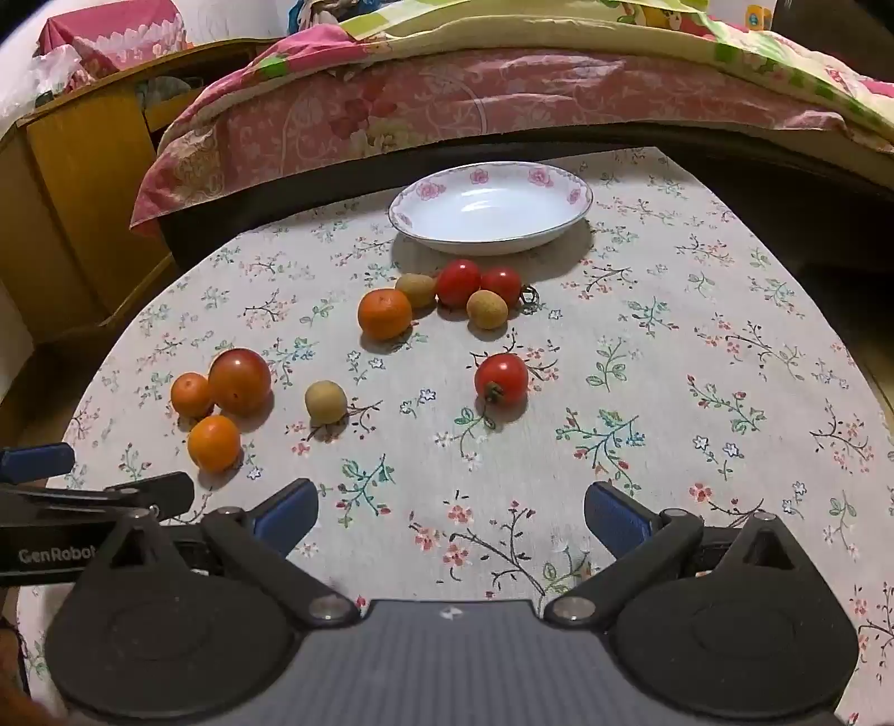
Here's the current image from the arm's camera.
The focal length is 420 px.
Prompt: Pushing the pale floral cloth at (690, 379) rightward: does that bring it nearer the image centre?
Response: No

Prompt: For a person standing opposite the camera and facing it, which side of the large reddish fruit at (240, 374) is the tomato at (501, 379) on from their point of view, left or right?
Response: Left

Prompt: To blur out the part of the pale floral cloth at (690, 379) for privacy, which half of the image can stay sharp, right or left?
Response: Left

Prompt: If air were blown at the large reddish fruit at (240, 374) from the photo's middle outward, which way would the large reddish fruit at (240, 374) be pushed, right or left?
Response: Left

